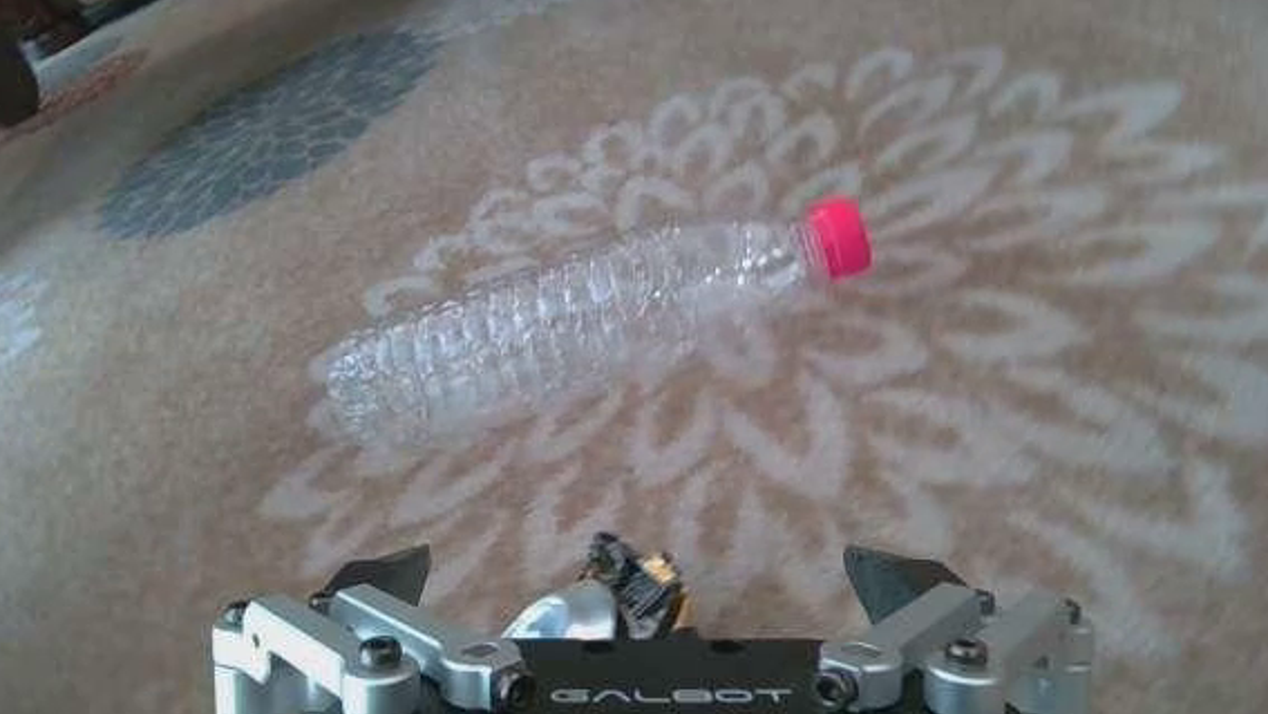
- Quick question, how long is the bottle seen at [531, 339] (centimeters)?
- I'd put the bottle seen at [531, 339] at 23.0 cm.
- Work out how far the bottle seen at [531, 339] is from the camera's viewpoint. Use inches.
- I'd estimate 13.9 in.
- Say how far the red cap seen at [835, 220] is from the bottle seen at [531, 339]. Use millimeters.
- Roughly 129 mm.
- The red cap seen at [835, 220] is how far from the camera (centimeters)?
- I'd estimate 34.3 cm.
